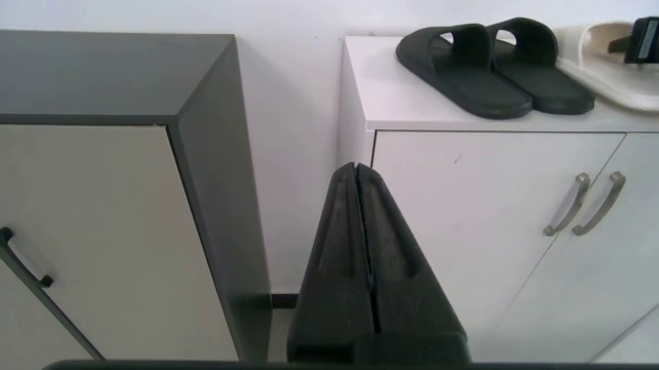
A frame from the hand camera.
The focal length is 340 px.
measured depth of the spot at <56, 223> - 37 cm
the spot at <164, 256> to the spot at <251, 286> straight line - 26 cm
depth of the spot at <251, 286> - 64 cm
